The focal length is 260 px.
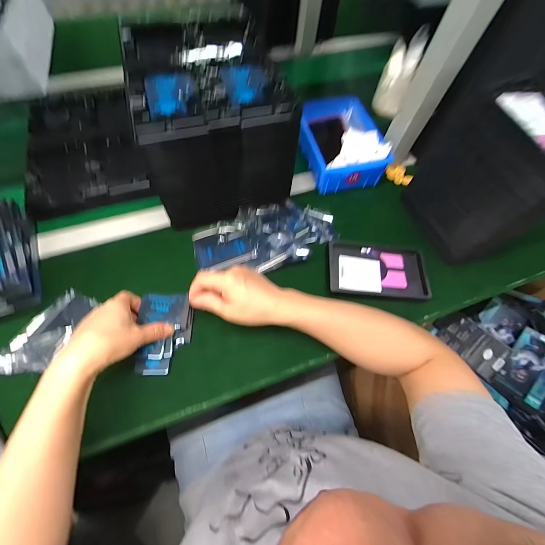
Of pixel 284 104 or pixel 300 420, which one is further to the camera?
pixel 300 420

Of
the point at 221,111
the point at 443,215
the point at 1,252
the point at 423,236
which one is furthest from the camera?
the point at 423,236

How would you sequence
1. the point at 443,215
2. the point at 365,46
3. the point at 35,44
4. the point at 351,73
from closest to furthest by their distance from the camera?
the point at 443,215
the point at 35,44
the point at 365,46
the point at 351,73

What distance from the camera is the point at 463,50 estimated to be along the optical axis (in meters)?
0.373

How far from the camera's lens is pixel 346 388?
2.211 feet

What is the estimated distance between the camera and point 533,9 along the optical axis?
0.327m

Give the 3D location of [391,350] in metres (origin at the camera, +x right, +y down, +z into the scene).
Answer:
(0.154, 0.101, 0.339)

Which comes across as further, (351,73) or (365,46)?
(351,73)

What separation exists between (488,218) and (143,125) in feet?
1.539

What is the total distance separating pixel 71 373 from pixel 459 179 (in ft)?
1.777

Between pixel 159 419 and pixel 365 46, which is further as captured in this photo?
pixel 365 46

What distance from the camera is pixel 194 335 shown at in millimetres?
378

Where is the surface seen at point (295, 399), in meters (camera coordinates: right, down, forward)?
(0.051, 0.278, 0.577)

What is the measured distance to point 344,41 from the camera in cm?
73.3

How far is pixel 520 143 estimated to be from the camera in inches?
12.06

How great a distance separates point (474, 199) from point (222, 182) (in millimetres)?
363

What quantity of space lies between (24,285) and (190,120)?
0.314 meters

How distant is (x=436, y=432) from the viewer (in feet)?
0.835

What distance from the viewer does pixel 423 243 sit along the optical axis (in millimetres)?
485

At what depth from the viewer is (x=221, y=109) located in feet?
1.045

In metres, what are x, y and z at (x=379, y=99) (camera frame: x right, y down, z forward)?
(0.199, -0.323, 0.491)

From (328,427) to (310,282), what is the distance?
294 millimetres

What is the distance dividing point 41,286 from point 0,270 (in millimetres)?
75
